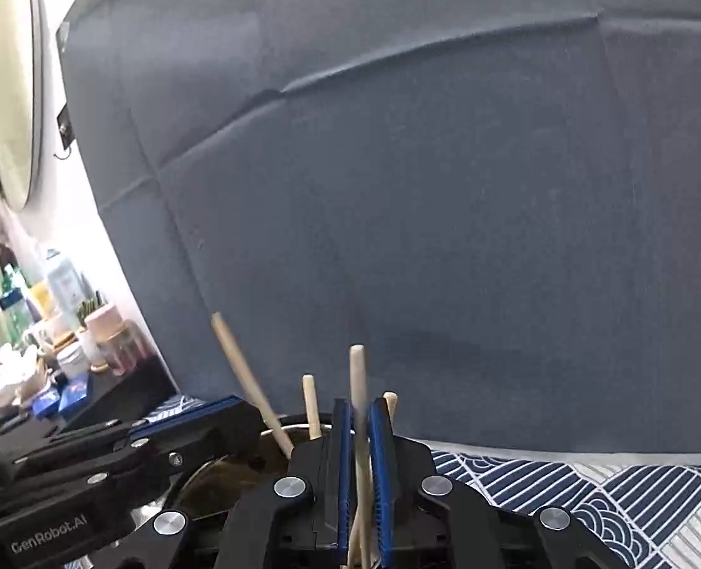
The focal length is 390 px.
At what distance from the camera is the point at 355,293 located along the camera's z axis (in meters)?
0.300

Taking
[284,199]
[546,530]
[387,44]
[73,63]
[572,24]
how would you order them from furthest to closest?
[73,63] → [284,199] → [387,44] → [572,24] → [546,530]

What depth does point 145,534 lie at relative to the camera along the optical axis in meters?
0.057

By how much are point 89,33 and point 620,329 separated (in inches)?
24.61

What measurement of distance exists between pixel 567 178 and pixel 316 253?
0.189m

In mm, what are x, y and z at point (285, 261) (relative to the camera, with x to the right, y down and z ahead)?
(-54, -19, 320)

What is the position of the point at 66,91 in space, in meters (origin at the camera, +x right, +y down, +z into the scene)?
(-0.409, -0.292, 0.400)

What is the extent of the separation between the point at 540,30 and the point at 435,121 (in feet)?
0.282

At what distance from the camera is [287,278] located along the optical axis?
12.92 inches

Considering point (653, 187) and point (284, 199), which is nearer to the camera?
point (653, 187)

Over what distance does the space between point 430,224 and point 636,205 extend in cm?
13.1

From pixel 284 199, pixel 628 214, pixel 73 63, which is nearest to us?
pixel 628 214

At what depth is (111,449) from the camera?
5.21 inches

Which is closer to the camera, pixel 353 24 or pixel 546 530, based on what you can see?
pixel 546 530

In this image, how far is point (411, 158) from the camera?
0.231 m

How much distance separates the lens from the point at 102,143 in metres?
0.394

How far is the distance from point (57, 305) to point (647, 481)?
0.864 m

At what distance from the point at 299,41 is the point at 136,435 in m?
0.252

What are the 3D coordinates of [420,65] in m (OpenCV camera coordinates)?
(0.041, -0.130, 0.200)

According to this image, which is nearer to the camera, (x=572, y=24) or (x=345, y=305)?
(x=572, y=24)

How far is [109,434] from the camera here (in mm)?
135

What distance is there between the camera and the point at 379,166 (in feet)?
0.797

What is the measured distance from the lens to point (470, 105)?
198 millimetres
